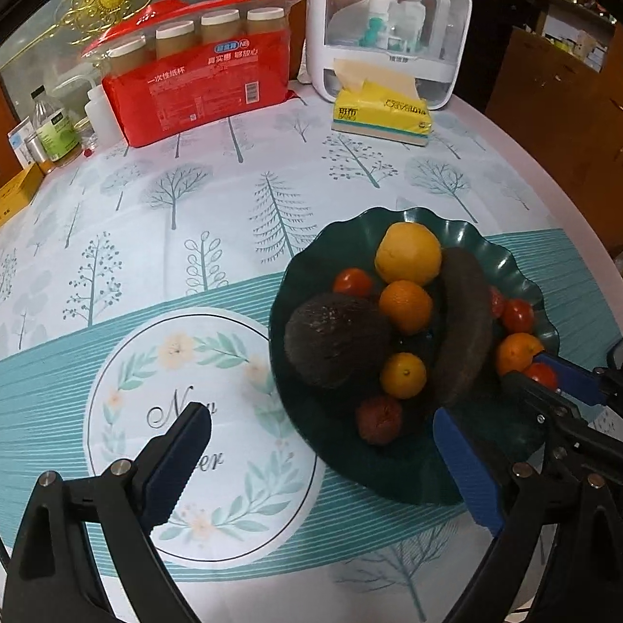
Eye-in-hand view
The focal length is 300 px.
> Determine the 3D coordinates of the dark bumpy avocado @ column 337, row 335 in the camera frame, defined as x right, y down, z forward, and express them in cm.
(1.1, 0.5, 16.2)
